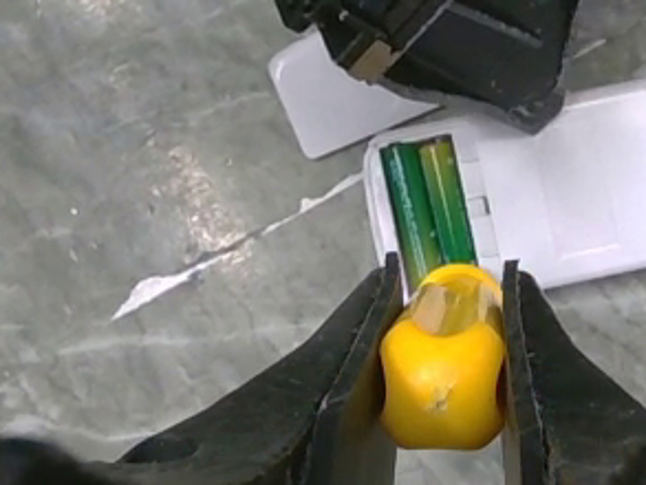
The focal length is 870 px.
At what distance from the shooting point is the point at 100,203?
0.284 metres

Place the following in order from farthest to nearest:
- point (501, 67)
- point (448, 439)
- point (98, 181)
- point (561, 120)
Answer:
point (98, 181) > point (561, 120) > point (501, 67) > point (448, 439)

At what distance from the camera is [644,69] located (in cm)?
25.2

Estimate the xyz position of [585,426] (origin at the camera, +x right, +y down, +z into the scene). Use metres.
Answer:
(0.025, 0.018, 0.082)

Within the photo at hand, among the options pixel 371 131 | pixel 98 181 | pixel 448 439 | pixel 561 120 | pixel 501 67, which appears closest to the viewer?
pixel 448 439

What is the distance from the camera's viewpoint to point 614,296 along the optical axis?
25.4cm

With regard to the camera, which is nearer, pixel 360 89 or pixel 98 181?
pixel 360 89

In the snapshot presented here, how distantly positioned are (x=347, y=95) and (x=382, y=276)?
0.131 m

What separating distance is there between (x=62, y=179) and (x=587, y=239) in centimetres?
16.3

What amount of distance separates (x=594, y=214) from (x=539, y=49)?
58 mm

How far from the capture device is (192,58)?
279 millimetres

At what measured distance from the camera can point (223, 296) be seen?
0.909 ft

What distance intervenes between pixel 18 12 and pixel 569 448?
26.1cm

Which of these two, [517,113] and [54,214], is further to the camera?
[54,214]

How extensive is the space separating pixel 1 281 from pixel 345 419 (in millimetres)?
225

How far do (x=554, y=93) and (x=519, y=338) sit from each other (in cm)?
13.0

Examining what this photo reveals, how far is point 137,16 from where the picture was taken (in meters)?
0.282

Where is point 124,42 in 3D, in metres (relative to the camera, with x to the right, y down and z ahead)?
(-0.061, -0.063, 0.283)

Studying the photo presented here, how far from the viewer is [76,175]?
0.286 m

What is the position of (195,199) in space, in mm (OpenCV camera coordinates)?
(-38, -14, 279)

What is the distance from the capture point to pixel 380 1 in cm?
15.7

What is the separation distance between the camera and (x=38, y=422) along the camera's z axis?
288 millimetres
